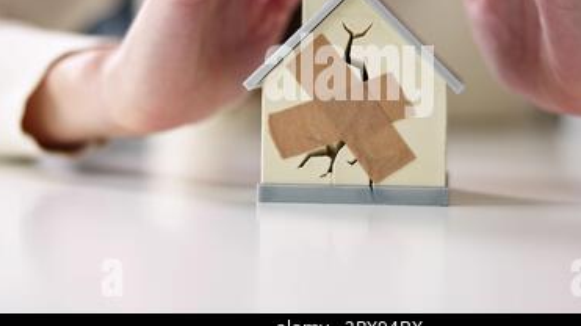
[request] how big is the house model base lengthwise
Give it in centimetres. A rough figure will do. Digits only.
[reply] 8
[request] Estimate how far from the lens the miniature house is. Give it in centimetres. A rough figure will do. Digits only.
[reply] 56
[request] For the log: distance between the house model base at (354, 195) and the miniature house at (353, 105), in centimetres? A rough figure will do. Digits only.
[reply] 4
